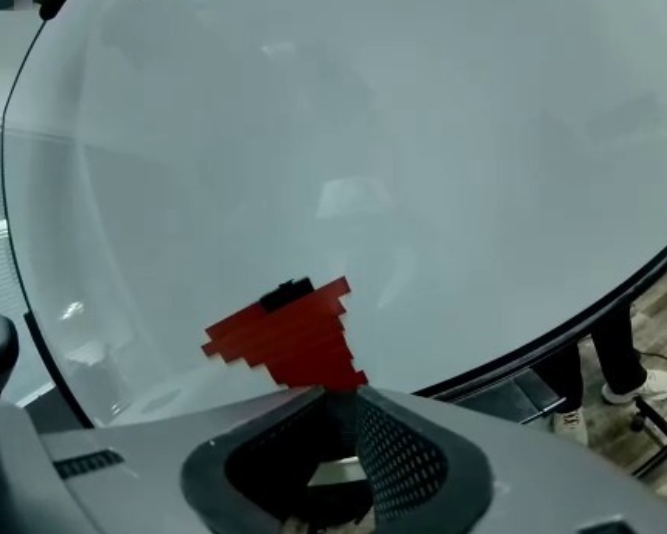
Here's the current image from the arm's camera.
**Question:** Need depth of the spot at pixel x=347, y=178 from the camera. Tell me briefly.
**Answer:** It's about 0.110 m away.

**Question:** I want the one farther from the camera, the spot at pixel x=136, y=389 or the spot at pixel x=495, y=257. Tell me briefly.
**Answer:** The spot at pixel x=136, y=389.

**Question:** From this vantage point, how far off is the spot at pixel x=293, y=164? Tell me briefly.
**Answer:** 0.112 m or so.

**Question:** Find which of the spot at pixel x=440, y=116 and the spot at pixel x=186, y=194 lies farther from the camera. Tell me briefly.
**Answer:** The spot at pixel x=186, y=194 sits farther back.

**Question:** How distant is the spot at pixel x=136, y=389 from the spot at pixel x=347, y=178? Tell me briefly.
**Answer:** About 0.242 m.

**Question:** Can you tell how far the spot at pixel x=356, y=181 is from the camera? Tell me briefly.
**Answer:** 0.110 m from the camera.

